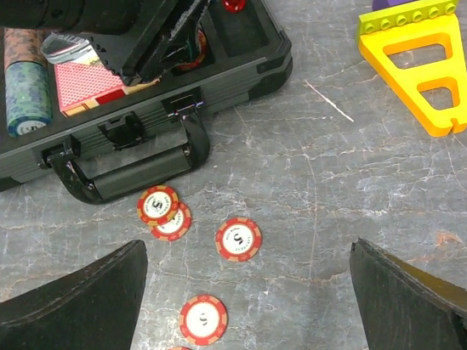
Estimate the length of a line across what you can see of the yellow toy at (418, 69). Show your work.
True size ≈ 7.5 cm
Edges: (381, 75), (465, 63)
Apparent size = sqrt((465 - 381)^2 + (75 - 63)^2) = 85 px
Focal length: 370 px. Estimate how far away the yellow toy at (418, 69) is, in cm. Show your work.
Depth = focal length * true size / apparent size = 370 * 7.5 / 85 = 32.6 cm
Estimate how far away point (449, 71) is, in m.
0.34
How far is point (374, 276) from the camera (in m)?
0.12
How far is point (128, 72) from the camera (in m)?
0.25
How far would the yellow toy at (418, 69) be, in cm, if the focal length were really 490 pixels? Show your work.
Depth = focal length * true size / apparent size = 490 * 7.5 / 85 = 43.2 cm
